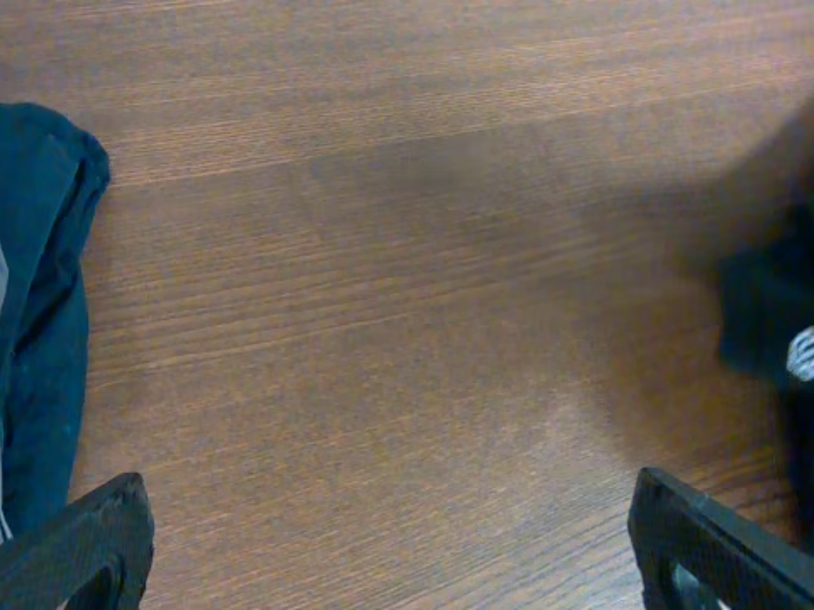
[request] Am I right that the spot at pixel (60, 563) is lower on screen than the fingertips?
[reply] Yes.
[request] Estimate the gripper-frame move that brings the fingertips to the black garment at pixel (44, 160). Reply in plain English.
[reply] Travel 16.2 centimetres left, 2.2 centimetres up and 18.6 centimetres forward.
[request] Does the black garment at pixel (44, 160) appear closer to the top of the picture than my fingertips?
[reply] Yes.
